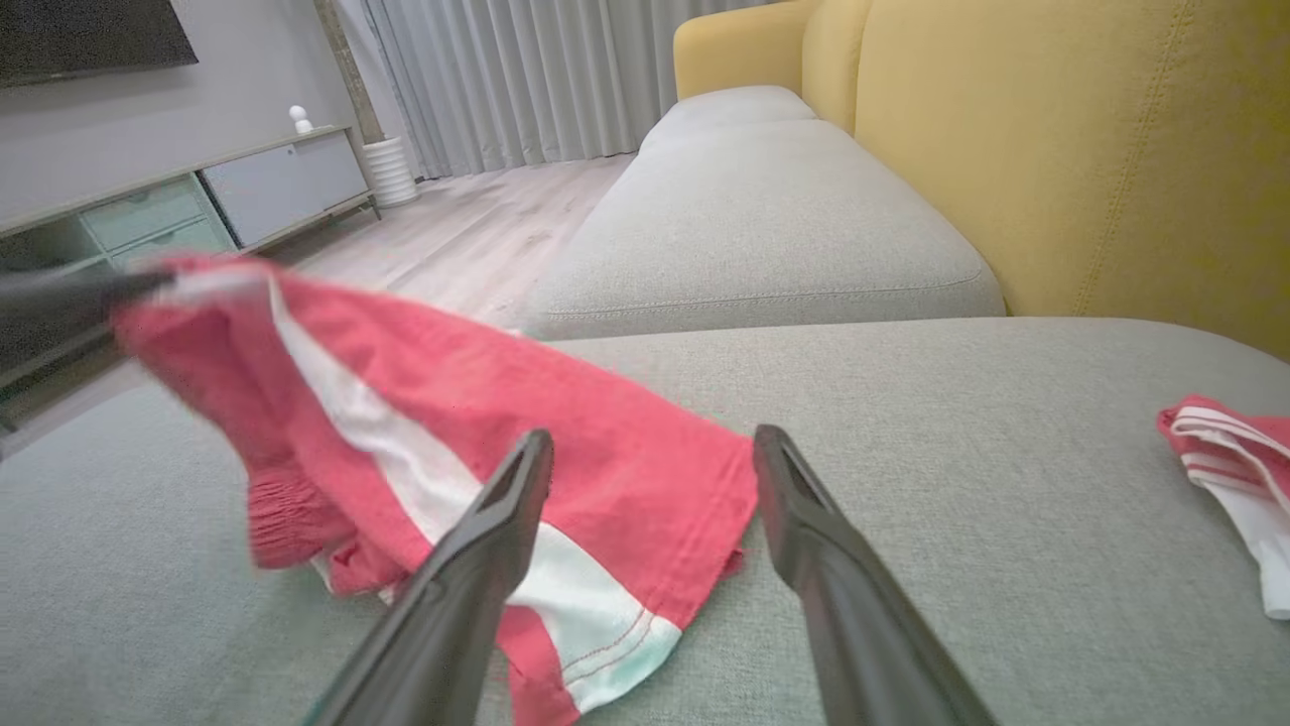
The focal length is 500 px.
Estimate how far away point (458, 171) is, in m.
3.554
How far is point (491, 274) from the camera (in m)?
1.728
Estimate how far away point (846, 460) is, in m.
0.253
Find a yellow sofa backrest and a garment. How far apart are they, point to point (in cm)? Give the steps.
Yellow sofa backrest: at (1057, 152), depth ~ 45.3 cm
Garment: at (453, 404), depth ~ 21.6 cm
Offset in the image plane ~ 53.0 cm
Depth offset = 45.3 - 21.6 = 23.7 cm
Total distance = sqrt(offset in the image plane**2 + depth offset**2) = sqrt(53.0**2 + 23.7**2) = 58.1 cm
